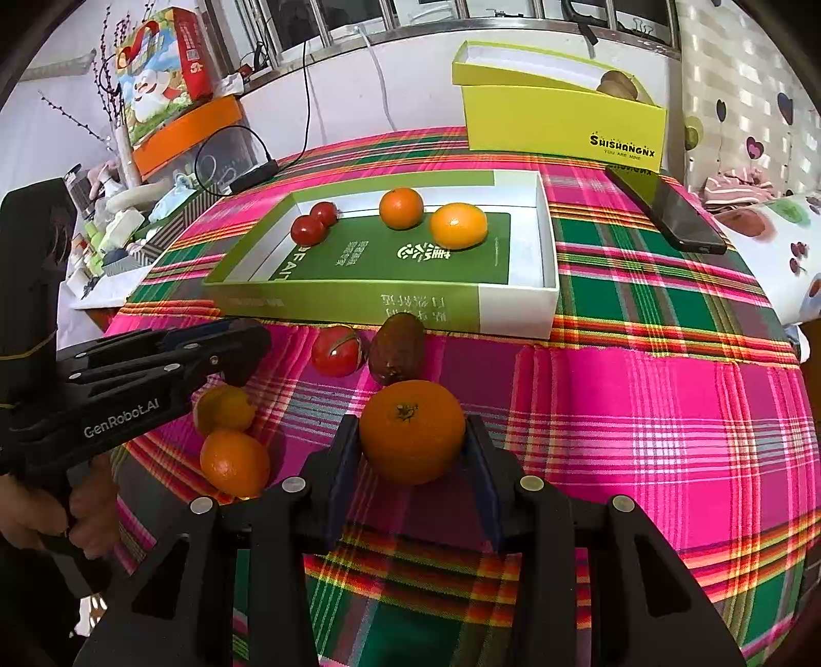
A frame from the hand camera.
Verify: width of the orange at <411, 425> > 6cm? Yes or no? no
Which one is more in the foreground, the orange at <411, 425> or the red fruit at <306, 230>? The orange is in front.
